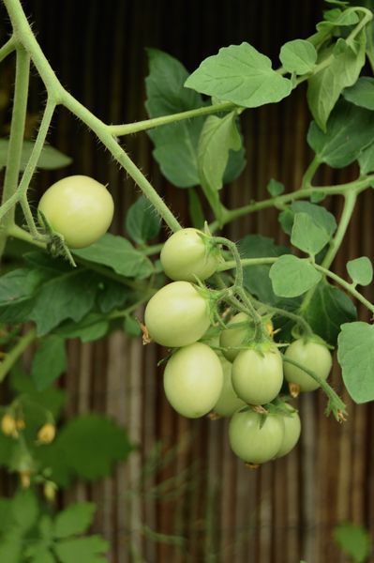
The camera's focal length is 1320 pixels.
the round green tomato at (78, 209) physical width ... 3.2 centimetres
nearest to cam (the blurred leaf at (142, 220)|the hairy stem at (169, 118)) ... the hairy stem
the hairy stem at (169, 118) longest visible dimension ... 6.0 centimetres
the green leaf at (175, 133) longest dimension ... 8.0 centimetres
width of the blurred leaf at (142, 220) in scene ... 2.0 centimetres
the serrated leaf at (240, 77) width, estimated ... 2.9 centimetres
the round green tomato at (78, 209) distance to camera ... 58.5 centimetres
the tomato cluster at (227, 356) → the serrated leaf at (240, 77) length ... 13.0 centimetres
